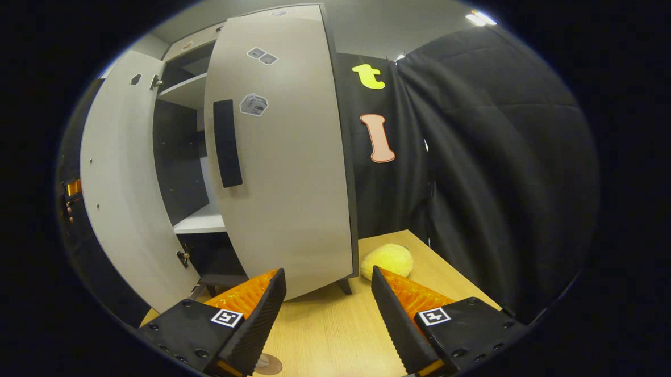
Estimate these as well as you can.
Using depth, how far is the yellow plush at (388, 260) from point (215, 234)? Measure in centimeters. ~70.8 cm
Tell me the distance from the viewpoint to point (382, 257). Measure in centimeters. ~58.3 cm
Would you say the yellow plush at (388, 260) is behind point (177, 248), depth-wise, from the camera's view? Yes
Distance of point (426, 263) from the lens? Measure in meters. ~0.617 m
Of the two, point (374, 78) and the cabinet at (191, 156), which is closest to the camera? The cabinet at (191, 156)
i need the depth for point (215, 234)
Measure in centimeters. ~63.4 cm
